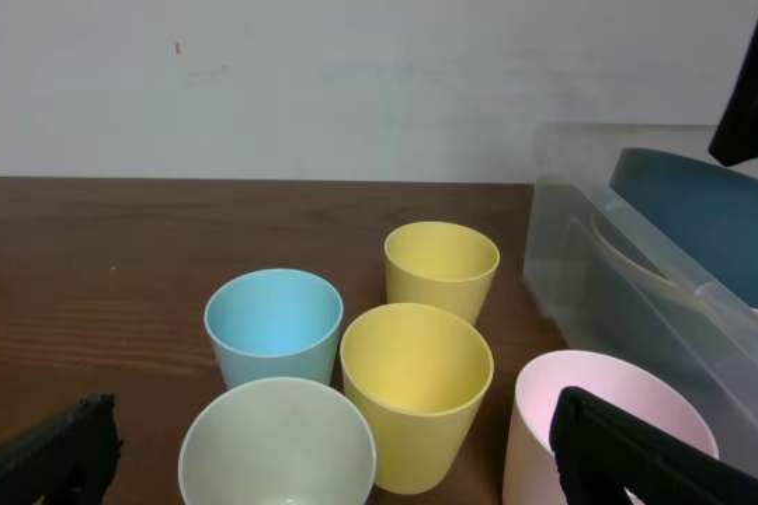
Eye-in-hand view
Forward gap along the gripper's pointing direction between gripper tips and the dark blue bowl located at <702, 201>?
approximately 28.2 cm
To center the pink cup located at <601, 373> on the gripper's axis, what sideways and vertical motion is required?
right: 13.7 cm / down: 8.0 cm
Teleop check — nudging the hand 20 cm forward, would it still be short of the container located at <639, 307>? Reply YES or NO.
NO
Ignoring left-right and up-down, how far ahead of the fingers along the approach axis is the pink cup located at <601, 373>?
approximately 10.5 cm
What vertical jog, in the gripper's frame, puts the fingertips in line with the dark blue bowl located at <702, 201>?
down: 5.2 cm
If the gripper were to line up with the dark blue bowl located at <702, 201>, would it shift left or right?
right
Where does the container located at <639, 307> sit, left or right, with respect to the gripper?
right
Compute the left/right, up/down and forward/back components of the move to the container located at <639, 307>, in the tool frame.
right: 17.0 cm / down: 6.2 cm / forward: 13.7 cm
